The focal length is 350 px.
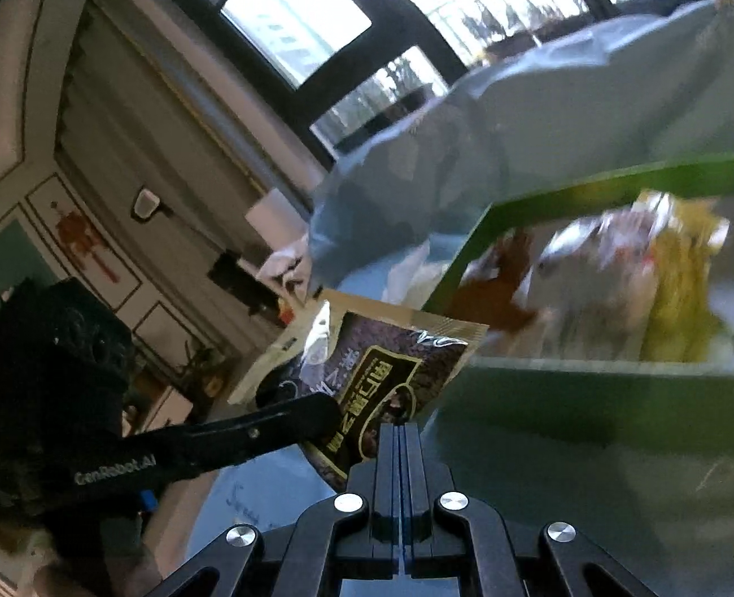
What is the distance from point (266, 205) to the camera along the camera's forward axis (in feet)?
3.83

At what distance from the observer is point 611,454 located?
13.9 centimetres

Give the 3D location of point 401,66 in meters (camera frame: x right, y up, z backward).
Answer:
(0.102, 0.846, -1.056)

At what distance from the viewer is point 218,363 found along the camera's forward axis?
228.7 cm

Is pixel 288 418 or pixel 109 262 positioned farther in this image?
pixel 109 262

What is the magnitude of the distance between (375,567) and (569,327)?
0.17 metres

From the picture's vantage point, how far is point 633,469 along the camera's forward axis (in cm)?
12.3

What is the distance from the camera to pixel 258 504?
30.5 cm

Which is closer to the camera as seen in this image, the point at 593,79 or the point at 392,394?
the point at 392,394

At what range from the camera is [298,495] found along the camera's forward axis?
279 millimetres

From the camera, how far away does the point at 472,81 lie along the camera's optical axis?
1.570ft

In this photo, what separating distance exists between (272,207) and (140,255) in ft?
4.90

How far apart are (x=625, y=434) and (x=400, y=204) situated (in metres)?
0.55

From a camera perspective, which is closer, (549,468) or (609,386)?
(609,386)

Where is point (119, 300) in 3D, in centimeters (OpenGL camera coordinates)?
(-170.3, 4.5, -196.6)

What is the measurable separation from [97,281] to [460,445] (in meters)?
2.55

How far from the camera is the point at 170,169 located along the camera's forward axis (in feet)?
4.63
